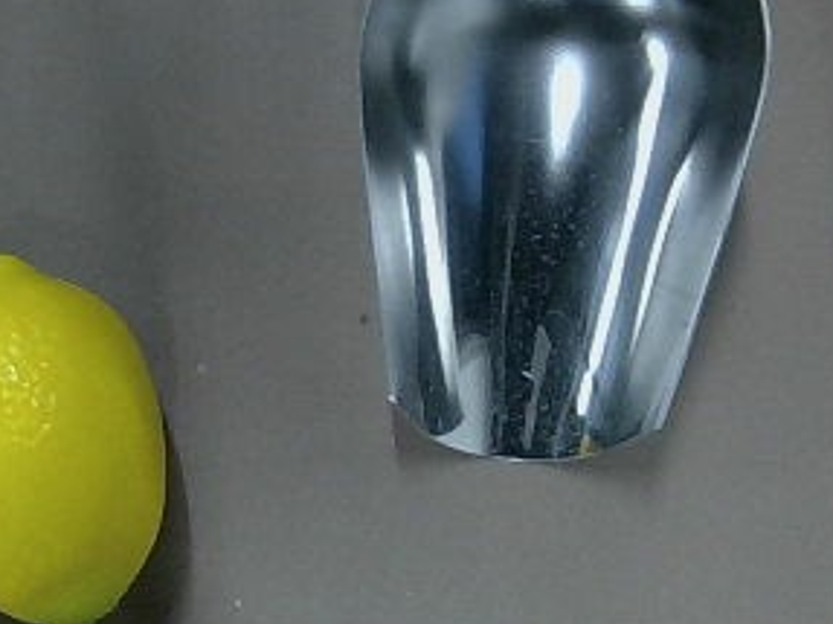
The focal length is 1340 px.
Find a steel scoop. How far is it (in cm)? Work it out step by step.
Location: (564, 175)
Edge pixels: (361, 85), (764, 85)
Span in pixels = 764 - 361 = 403 px
True span ≈ 9.6 cm
Distance from the camera = focal length * true span / span in pixels = 1340 * 9.6 / 403 = 31.9 cm
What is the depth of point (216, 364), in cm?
36.4
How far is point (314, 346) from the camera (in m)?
0.36
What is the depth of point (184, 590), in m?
0.36
